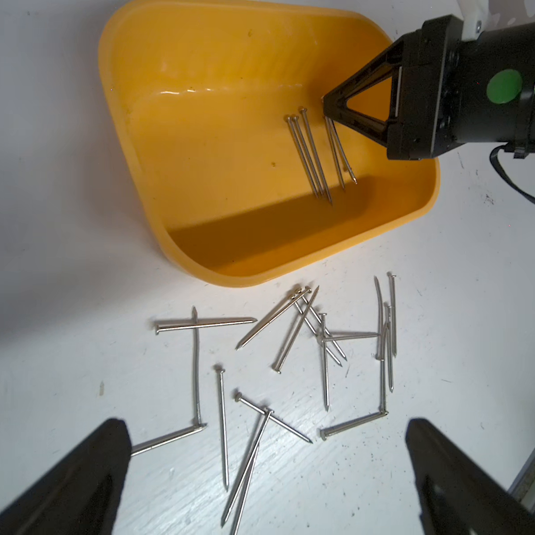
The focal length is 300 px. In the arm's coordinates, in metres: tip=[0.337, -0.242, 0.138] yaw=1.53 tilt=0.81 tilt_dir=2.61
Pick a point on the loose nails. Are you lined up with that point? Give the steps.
Loose nails: pixel (325, 364)
Going straight down, the gripper lands at: (188, 380)
Gap right in the picture ≈ 0.111 m
Gap up in the picture ≈ 0.006 m
Picture right, in the arm's axes = (cos(yaw), sin(yaw)) = (cos(1.53), sin(1.53)) = (0.041, 0.999)
Picture up, in the arm's axes = (-sin(yaw), cos(yaw)) = (-0.999, 0.041)
Move = gap right × picture right + gap up × picture up = 0.111 × (0.041, 0.999) + 0.006 × (-0.999, 0.041) = (-0.001, 0.111) m
Target = tip + move = (0.337, -0.242) + (-0.001, 0.111) = (0.336, -0.131) m
Length of the move = √((-0.001)² + 0.111²) = 0.111 m
Lined up (within 0.02 m)? 0.111 ≥ 0.02, so no
